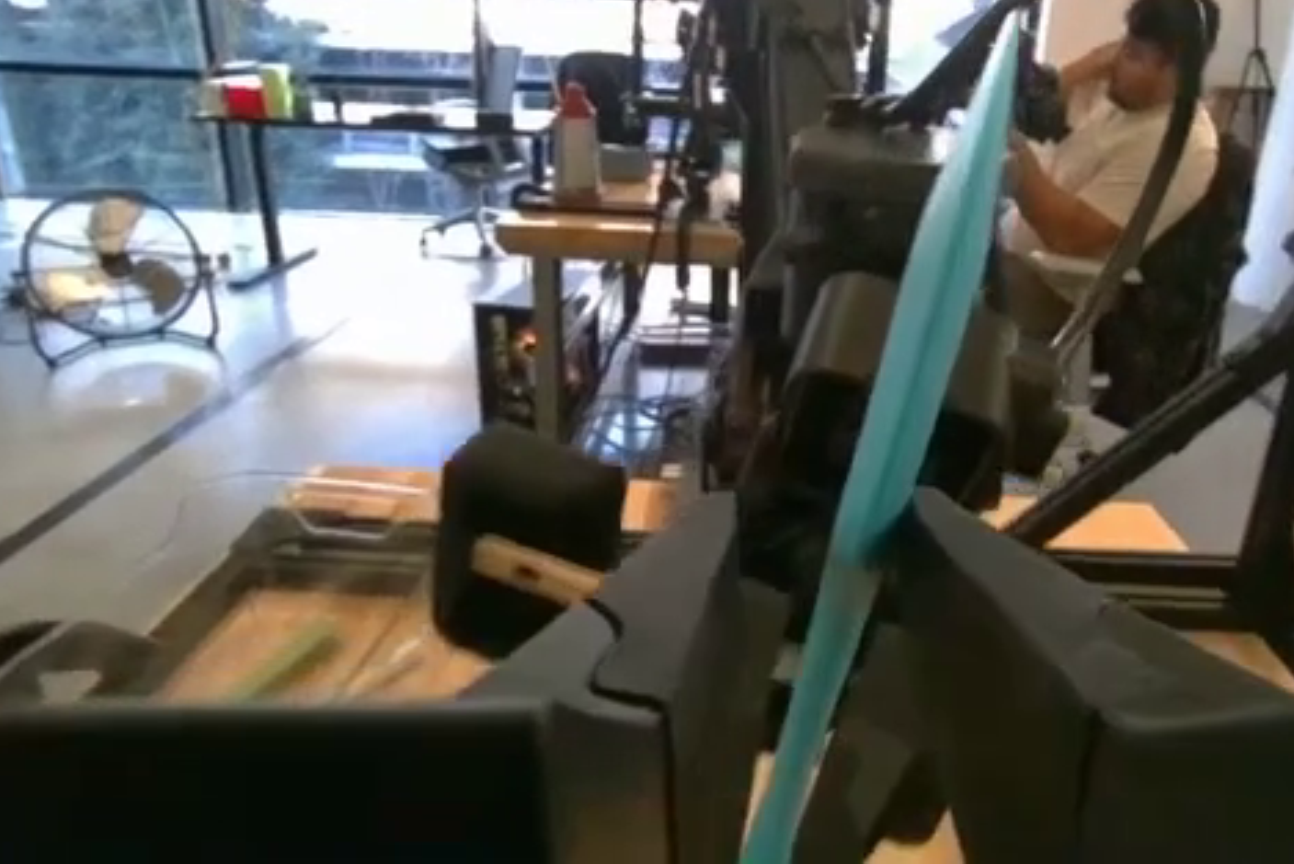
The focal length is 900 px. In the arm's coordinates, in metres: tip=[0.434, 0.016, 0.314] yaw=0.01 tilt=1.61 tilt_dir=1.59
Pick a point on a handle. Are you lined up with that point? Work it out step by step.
Handle: at (914, 340)
Spot straight below the gripper: (814, 609)
Gap right in the image ≈ 0.008 m
Gap up in the image ≈ -0.008 m (as if seen from straight overhead; perspective puts the point's pixel above the landing spot)
Image right, in the arm's axes = (cos(yaw), sin(yaw)) = (cos(0.01), sin(0.01)) = (1.000, 0.010)
Image up, in the arm's axes = (-sin(yaw), cos(yaw)) = (-0.010, 1.000)
Move = gap right · image right + gap up · image up = 0.008 · (1.000, 0.010) + (-0.008) · (-0.010, 1.000) = (0.008, -0.008) m
New position = tip + move = (0.434, 0.016) + (0.008, -0.008) = (0.442, 0.008) m
Length of the move = √(0.008² + (-0.008)²) = 0.011 m
Lined up (within 0.02 m)? 0.011 < 0.02, so yes
